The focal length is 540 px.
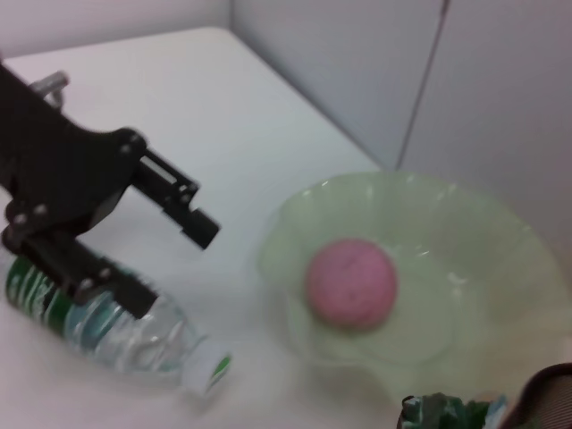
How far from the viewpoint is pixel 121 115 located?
0.577 m

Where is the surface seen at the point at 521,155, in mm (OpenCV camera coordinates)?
(170, -45, 404)

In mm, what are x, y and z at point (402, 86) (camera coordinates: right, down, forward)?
(100, -118, 494)

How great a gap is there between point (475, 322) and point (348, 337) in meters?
0.099

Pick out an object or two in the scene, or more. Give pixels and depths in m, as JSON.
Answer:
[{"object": "bottle", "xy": [107, 327], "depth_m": 0.325}]

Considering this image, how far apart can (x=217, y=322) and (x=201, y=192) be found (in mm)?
147

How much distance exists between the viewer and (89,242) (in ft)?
1.439

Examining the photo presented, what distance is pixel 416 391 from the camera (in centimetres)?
36.2

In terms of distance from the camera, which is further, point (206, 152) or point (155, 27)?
point (155, 27)

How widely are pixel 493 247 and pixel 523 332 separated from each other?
0.070 meters

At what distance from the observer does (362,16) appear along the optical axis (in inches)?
20.35

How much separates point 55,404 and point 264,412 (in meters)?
0.129

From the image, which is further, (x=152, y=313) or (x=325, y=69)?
(x=325, y=69)

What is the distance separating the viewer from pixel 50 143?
0.235 meters

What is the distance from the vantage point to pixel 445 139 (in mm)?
465

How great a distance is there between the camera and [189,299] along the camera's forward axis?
40.6 centimetres

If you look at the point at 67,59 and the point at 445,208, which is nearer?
the point at 445,208

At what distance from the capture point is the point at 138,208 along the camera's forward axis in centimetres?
47.4
